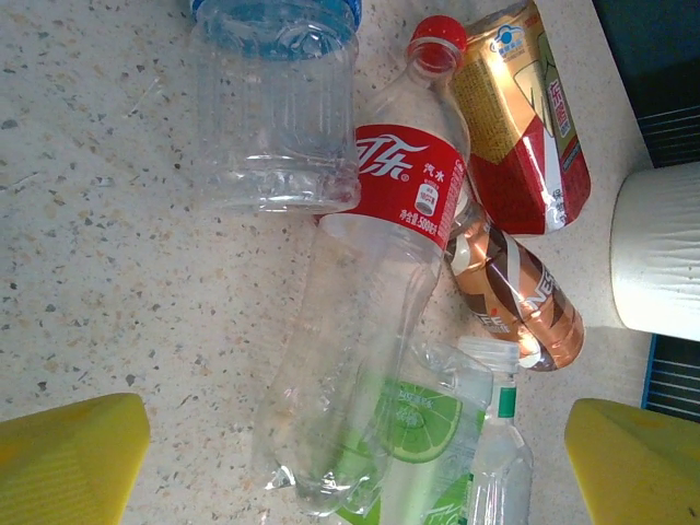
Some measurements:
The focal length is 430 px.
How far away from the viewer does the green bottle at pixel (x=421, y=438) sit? Looks like 0.206 metres.
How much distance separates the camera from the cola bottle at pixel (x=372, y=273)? About 0.184 metres from the camera.
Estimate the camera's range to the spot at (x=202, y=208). That's 0.179 metres.
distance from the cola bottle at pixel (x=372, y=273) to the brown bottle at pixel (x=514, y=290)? I get 0.123 metres.
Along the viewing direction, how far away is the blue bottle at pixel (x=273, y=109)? Approximately 0.146 metres.
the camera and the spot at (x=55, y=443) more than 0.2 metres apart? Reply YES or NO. NO.
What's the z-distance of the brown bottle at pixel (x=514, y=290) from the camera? About 0.264 metres from the camera.
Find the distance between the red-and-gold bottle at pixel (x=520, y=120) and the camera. Somewhere near 0.250 metres.
